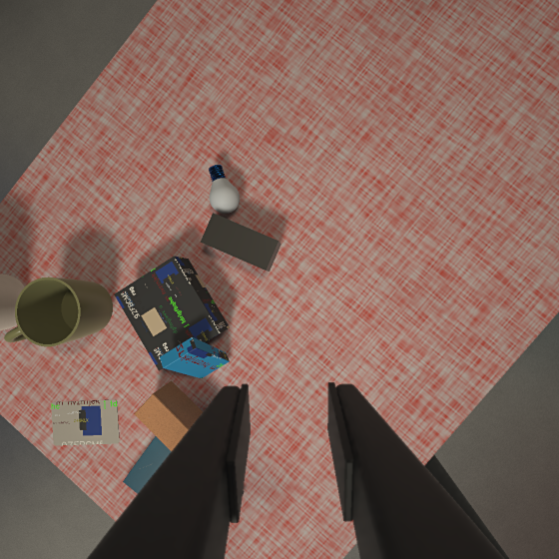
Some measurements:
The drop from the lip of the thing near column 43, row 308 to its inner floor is 6.6 centimeters.
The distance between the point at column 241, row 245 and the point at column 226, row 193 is 6.1 centimeters.
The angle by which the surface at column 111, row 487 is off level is 0°.
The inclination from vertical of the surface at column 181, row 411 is 0°.
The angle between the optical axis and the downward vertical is 5°.
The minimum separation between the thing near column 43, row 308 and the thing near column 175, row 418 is 10.3 centimeters.
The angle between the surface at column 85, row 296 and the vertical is 2°.
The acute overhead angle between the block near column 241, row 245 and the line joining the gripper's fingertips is 25°.
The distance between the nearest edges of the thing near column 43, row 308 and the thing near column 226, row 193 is 16.8 centimeters.
